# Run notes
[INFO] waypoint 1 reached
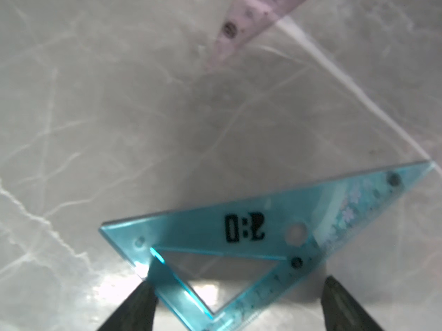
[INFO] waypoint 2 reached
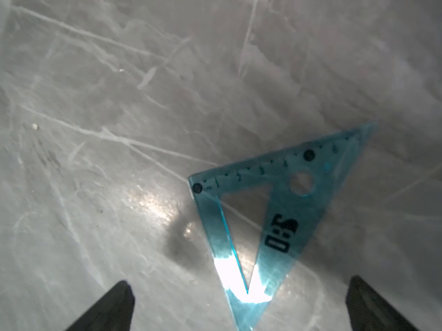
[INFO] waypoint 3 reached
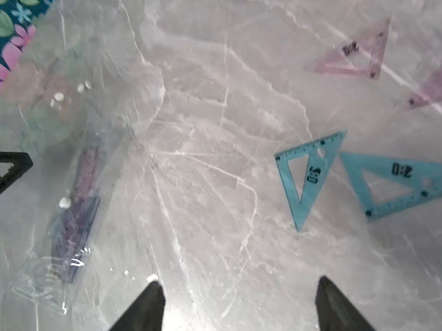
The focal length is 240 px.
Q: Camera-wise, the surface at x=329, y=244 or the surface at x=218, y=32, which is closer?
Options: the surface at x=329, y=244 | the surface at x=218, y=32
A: the surface at x=329, y=244
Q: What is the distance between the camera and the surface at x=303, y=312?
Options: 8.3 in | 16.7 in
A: 8.3 in
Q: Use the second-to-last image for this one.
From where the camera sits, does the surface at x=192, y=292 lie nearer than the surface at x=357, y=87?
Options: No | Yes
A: No
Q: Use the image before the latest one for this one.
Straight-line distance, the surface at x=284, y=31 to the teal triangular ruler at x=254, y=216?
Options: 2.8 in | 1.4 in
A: 2.8 in
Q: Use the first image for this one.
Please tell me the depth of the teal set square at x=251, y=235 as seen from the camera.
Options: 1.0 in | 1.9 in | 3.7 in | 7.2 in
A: 3.7 in
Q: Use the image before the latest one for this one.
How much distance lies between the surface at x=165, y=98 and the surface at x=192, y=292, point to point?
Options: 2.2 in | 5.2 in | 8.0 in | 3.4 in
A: 3.4 in
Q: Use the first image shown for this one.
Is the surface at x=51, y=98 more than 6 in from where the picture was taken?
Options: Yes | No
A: No
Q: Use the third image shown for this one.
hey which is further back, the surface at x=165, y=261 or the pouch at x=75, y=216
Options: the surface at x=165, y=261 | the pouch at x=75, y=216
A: the pouch at x=75, y=216
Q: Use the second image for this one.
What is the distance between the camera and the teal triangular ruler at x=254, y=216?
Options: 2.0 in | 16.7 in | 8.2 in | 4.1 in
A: 4.1 in
